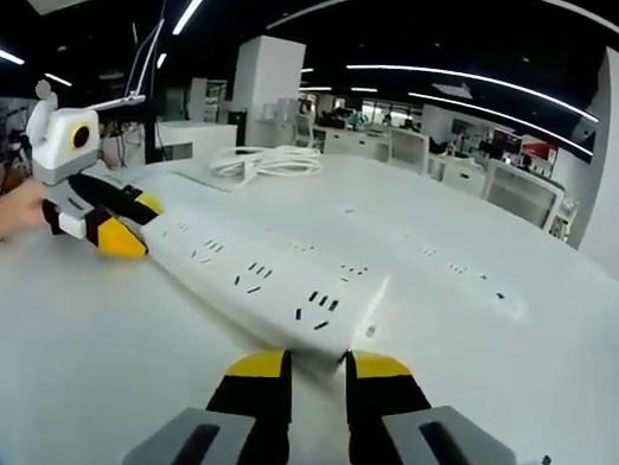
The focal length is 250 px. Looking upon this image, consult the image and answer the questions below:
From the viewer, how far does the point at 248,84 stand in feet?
13.47

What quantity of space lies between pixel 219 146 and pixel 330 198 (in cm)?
187.5

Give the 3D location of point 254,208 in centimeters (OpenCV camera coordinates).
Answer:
(-7.4, -3.3, 33.0)

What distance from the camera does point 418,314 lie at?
6.98 inches

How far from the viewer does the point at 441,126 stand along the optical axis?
423.4cm

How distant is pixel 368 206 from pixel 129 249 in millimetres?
338

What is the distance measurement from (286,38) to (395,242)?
5.41m

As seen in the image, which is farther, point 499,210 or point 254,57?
point 254,57

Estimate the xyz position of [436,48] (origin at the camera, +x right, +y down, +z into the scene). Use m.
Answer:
(2.008, -3.034, 2.839)

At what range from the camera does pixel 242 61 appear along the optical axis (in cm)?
411.3

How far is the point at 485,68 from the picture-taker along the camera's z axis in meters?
2.68

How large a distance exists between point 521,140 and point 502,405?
525.9cm

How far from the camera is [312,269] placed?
0.539 feet

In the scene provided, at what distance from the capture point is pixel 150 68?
1.588 feet

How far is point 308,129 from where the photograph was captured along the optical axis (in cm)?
325.0
